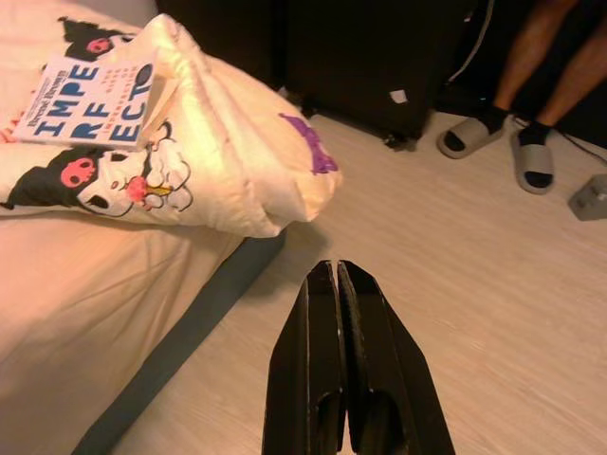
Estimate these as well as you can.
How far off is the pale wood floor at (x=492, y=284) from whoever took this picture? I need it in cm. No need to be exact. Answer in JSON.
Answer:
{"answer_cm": 92}
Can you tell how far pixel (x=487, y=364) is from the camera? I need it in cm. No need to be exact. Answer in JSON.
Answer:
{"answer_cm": 81}
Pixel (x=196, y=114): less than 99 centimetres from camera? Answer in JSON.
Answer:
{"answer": true}
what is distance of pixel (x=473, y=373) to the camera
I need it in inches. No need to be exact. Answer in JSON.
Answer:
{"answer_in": 31}
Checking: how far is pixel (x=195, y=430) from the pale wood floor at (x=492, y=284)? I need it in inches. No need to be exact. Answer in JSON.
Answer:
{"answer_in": 28}
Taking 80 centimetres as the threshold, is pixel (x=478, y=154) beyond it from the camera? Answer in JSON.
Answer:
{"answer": true}
